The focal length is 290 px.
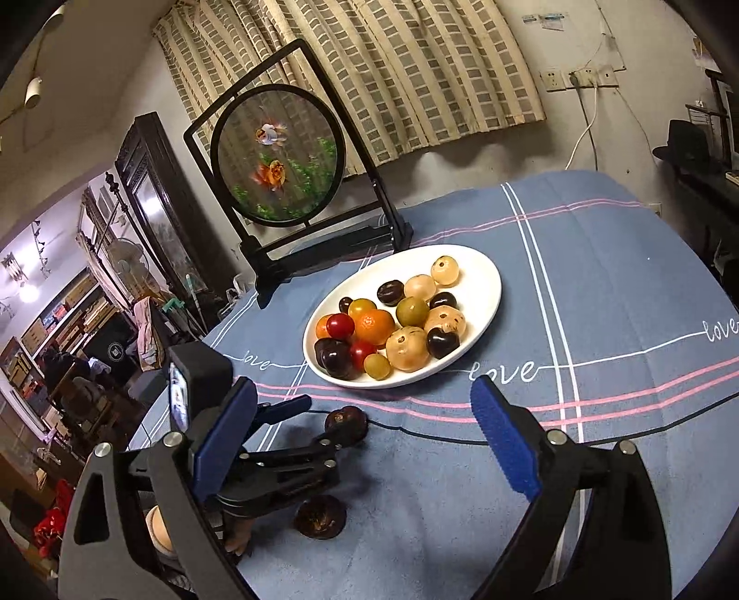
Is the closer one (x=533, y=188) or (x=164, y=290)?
(x=533, y=188)

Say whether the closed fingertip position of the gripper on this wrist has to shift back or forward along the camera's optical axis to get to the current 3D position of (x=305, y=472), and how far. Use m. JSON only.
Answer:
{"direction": "forward", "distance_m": 0.035}

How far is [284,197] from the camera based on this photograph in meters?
0.530

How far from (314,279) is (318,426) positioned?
368mm

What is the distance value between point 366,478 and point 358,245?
433 millimetres

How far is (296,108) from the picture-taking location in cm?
41.0

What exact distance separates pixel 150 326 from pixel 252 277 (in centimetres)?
107.1

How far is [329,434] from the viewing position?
0.685 ft

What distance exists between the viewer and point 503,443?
7.7 centimetres

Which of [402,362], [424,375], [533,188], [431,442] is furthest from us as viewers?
[533,188]

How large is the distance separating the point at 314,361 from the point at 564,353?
265mm

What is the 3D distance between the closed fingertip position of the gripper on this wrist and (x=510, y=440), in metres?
0.072

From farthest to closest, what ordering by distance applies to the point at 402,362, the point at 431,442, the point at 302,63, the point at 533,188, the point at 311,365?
the point at 302,63 → the point at 533,188 → the point at 311,365 → the point at 402,362 → the point at 431,442

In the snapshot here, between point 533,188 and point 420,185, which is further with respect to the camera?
point 420,185

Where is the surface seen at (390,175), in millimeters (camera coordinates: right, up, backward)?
(101, 515, -1082)

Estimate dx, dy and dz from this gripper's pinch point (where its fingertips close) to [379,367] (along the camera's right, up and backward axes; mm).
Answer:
(12, -28, -145)

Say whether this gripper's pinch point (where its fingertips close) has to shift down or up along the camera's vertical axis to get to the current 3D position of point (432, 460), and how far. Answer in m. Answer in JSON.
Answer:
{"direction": "down", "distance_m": 0.089}

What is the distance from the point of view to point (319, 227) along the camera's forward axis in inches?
21.60

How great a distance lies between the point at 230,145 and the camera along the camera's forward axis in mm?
472

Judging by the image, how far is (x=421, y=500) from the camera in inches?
6.72

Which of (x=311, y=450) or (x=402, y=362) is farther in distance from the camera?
(x=402, y=362)

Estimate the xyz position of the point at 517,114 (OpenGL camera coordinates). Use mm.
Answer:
(493, 607, -677)

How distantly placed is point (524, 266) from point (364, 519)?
0.323m

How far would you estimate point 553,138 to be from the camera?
74.3cm

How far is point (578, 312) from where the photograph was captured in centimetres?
22.2

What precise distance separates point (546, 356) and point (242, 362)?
1.446 feet

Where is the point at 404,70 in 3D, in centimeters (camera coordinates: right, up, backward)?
(12.9, 77.9, -71.7)
